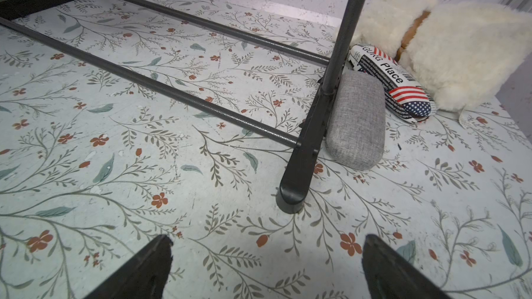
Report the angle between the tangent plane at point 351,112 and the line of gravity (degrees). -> 82°
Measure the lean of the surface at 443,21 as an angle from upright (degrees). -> 53°
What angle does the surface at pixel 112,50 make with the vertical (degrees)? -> 90°
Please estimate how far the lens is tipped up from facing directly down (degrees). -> 36°
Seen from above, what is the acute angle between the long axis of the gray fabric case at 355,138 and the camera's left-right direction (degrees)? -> 68°
